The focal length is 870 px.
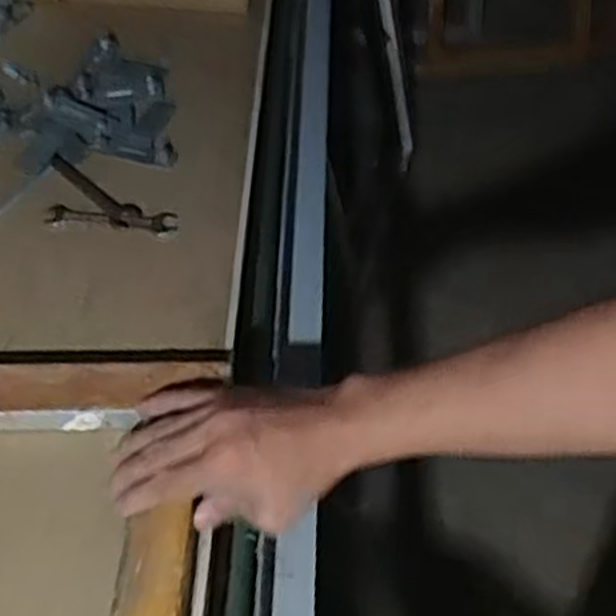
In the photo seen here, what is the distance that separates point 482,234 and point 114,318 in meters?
1.538

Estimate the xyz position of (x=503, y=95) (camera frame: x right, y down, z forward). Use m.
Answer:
(0.454, -0.496, 1.960)

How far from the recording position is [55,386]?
605 millimetres

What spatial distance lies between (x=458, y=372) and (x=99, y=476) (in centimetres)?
24.4

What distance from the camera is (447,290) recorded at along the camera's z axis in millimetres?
2095

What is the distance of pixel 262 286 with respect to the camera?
71.2cm

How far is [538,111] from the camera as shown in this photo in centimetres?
199.3

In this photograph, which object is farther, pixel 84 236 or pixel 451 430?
pixel 84 236

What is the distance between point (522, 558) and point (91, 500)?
3.536 ft

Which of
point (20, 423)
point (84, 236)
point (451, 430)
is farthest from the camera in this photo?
point (84, 236)

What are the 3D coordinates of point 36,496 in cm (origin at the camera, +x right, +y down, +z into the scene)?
(-17.5, 12.0, 58.0)

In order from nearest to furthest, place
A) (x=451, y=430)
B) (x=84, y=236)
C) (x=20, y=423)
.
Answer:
(x=451, y=430) → (x=20, y=423) → (x=84, y=236)

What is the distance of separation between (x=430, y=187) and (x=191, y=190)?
4.338 ft

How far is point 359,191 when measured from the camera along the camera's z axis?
1.906 metres

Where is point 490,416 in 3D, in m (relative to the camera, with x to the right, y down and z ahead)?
(0.108, 0.063, 0.513)

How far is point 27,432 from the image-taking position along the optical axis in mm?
611

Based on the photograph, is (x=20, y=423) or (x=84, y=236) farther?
(x=84, y=236)

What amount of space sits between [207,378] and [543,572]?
3.474 ft

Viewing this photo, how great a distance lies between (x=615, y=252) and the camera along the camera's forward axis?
7.093 feet

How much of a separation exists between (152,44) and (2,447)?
0.436 metres

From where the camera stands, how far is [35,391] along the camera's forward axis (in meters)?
0.603

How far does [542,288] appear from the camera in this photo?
2.156 m
